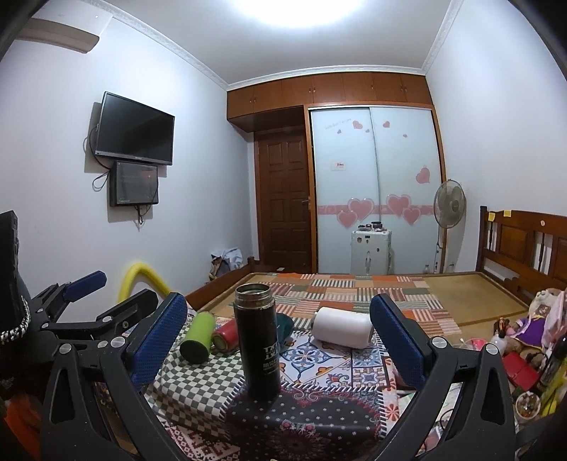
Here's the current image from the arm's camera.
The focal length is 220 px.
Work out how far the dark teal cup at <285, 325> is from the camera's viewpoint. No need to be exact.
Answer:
48 cm
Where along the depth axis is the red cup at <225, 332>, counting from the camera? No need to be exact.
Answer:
46 cm
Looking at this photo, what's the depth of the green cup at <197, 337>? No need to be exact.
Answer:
42 cm
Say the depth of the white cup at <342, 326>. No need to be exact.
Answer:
43 cm
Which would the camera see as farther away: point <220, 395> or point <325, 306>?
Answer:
Point <325, 306>
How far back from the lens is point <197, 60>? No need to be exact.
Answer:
166 cm
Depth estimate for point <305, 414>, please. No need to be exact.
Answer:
26 cm
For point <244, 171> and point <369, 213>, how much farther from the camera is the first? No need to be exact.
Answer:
85 cm
